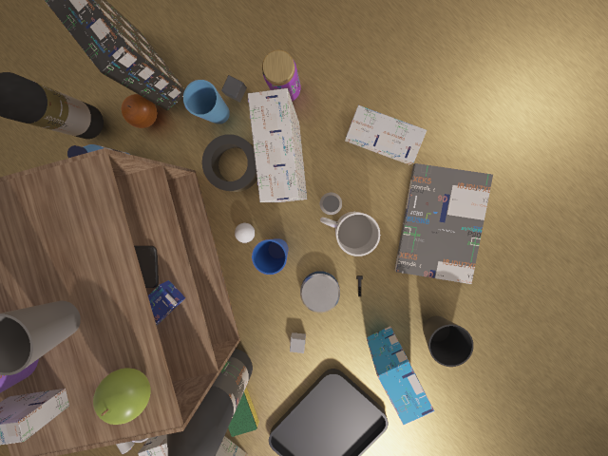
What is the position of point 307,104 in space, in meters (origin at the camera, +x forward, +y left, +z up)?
(0.712, -0.007, 0.262)

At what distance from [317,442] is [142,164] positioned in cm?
69.7

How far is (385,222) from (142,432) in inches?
21.96

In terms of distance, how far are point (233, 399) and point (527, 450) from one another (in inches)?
25.84

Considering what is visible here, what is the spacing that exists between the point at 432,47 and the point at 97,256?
0.718 meters

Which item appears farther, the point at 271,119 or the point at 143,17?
the point at 143,17

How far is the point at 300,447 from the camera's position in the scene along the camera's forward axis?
0.769 meters

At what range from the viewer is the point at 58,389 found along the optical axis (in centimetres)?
46.5

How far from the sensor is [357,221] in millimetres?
720

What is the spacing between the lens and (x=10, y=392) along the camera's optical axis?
473 mm

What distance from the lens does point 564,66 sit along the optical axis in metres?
0.671

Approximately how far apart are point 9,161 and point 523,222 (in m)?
1.147

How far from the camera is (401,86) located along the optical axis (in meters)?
0.696

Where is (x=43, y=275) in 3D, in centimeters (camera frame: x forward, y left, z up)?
(45.6, 35.5, -6.4)

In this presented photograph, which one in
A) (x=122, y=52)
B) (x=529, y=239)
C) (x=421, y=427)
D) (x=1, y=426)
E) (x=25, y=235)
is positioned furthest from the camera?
(x=421, y=427)

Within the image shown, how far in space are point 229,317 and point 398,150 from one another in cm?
51.1

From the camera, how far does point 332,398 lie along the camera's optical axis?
0.754 meters

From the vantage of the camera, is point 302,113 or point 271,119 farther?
point 302,113

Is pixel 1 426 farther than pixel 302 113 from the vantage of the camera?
No

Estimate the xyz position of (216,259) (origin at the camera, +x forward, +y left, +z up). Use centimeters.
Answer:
(74.6, 19.6, -7.1)

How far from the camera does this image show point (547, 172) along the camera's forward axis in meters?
0.689

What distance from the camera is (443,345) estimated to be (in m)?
0.712

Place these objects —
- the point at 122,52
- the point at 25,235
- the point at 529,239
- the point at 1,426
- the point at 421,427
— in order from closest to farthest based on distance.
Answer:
the point at 1,426, the point at 25,235, the point at 122,52, the point at 529,239, the point at 421,427
